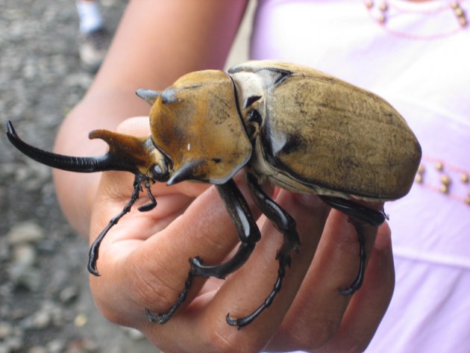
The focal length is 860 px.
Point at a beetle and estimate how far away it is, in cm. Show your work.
Location: (263, 144)
Opposite edges: (24, 153), (418, 150)
Size in the image = √((418 - 24)² + (153 - 150)²) = 394 px
Physical size ≈ 10.5 cm
Depth = focal length × physical size / size in the image = 860 × 10.5 / 394 = 22.9 cm
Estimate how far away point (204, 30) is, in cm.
32.8
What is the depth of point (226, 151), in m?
0.229
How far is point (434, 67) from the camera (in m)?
0.281
